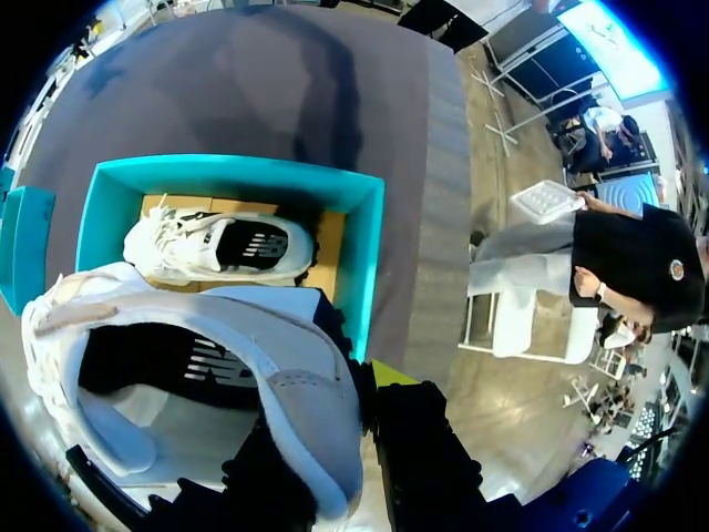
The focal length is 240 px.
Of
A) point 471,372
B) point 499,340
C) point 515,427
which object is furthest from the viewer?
point 515,427

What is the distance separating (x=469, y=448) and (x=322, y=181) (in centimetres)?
230.1

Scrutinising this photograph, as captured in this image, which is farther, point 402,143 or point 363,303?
point 402,143

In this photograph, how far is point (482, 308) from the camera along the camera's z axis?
1.38 meters

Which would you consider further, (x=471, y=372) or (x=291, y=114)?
(x=471, y=372)

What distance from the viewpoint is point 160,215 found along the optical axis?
0.665 ft

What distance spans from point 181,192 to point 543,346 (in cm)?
263.7

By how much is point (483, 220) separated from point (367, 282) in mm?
1486

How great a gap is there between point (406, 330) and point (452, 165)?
332mm

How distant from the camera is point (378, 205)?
21.9cm

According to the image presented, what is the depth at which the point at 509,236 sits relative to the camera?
2.822 ft

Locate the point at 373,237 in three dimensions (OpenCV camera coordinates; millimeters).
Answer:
(20, -32, 219)

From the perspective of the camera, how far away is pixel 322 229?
33.9 cm

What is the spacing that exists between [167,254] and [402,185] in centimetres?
36.4

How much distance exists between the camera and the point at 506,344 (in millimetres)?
897

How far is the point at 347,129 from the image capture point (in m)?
0.35

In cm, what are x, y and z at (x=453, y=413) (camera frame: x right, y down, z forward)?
(72.9, 103.1, 135.4)

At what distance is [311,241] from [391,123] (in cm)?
29.8

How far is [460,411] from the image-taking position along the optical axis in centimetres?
136.9

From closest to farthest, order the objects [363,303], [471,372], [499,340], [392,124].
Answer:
[363,303] < [392,124] < [499,340] < [471,372]

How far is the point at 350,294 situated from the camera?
0.861 feet

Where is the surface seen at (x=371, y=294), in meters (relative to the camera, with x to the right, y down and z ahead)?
(0.018, 0.021, 0.219)

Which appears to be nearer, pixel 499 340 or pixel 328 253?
pixel 328 253
